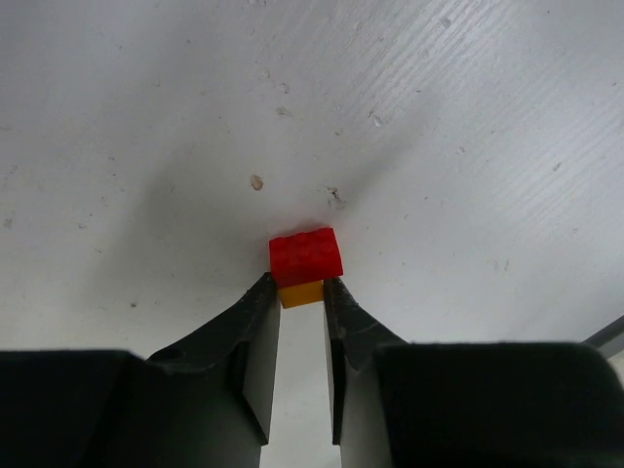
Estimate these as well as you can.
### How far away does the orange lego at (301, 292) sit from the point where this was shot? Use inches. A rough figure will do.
5

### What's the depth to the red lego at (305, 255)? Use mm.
129

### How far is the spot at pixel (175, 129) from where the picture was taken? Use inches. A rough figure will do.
4

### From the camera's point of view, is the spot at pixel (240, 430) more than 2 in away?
yes

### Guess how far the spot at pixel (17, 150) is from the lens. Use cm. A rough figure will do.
11

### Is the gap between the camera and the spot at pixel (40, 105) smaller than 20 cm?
yes

